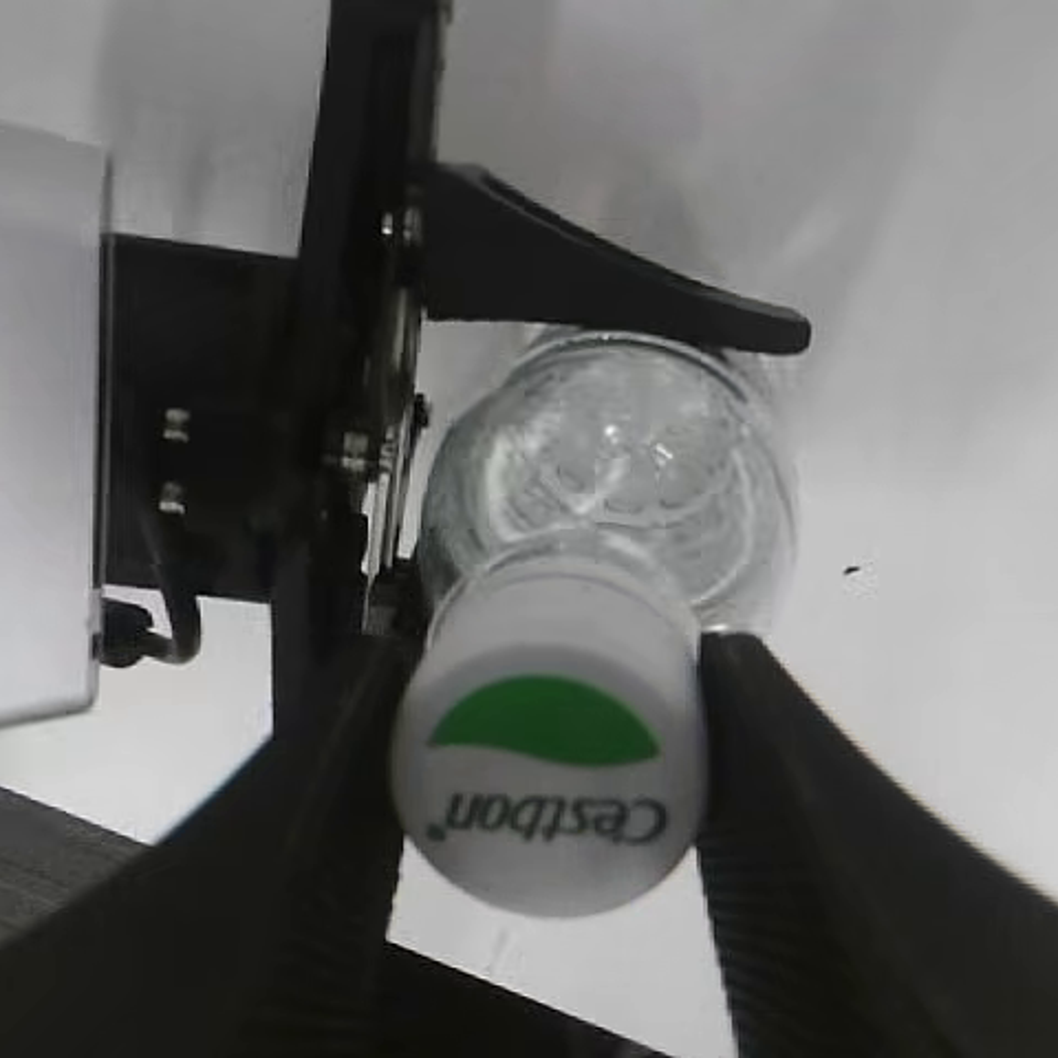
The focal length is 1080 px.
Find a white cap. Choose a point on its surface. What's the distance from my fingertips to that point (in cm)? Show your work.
Where the fingertips would meet: pixel (554, 715), depth ≈ 12.1 cm
White cap: pixel (549, 763), depth ≈ 10.1 cm
Ahead = object depth − fingertip depth = 10.1 − 12.1 = -2.0 cm
Right of the fingertips ≈ 0.0 cm
Down from the fingertips ≈ 0.0 cm
Distance = √(ahead² + right² + down²) = √((-2.0)² + 0.0² + 0.0²) = 2.0 cm
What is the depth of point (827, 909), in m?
0.072
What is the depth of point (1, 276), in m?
0.115
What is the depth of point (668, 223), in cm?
26.6
